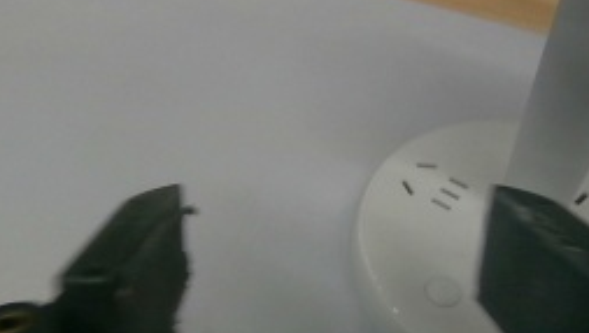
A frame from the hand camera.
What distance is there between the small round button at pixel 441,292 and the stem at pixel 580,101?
3.0 inches
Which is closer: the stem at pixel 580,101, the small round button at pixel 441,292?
the stem
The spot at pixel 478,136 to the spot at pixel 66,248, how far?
7.4 inches
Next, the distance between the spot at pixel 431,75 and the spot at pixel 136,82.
6.8 inches
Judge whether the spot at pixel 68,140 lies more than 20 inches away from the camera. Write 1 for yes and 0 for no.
0
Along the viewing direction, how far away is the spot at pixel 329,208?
9.1 inches
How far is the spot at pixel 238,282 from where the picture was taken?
8.3 inches
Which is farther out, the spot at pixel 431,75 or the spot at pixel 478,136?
the spot at pixel 431,75
